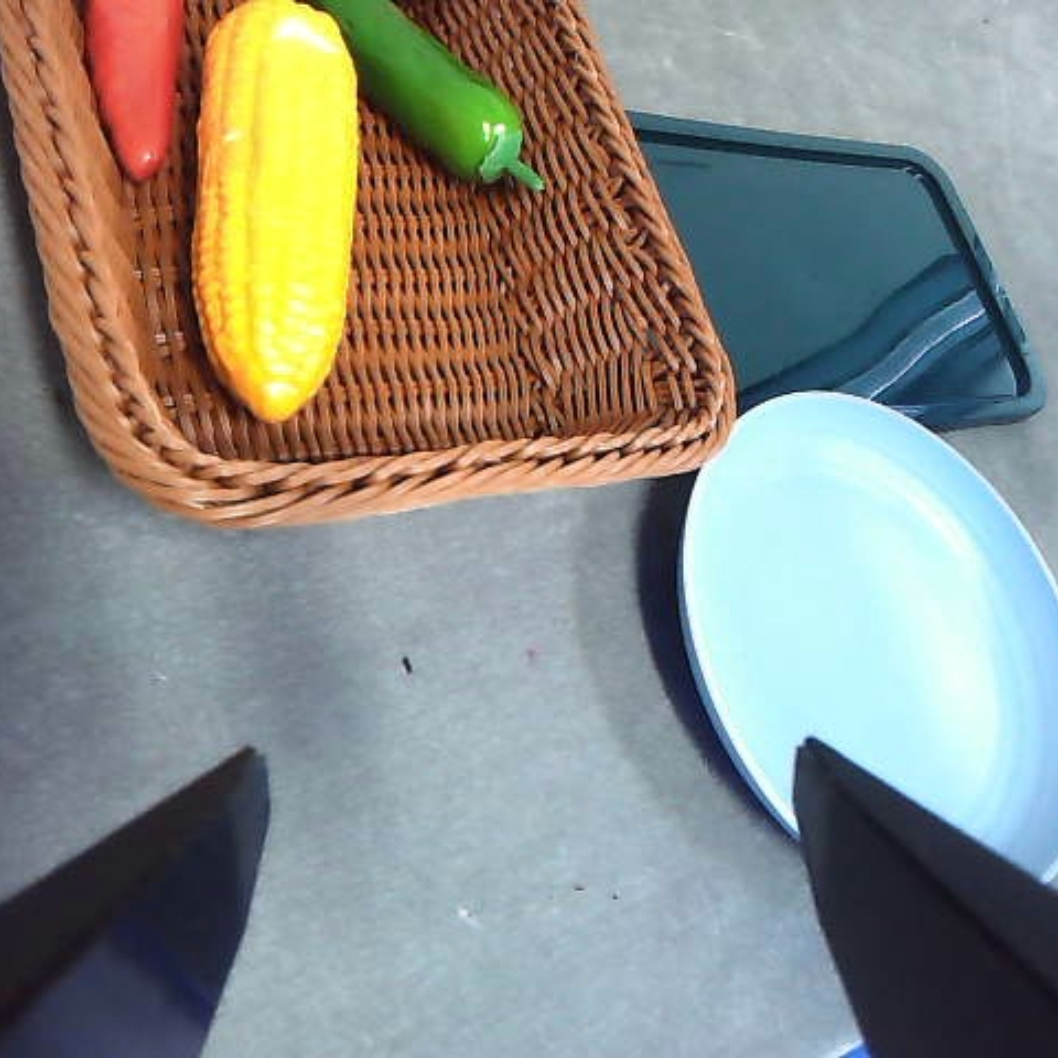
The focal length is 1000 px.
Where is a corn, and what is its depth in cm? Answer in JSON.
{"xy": [278, 199], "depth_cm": 27.9}
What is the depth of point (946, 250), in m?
0.542
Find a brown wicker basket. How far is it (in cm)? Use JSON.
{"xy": [411, 472], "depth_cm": 25.7}
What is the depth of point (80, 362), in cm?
23.0
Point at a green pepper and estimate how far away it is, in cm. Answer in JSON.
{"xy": [433, 91], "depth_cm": 34.6}
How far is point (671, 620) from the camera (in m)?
0.360
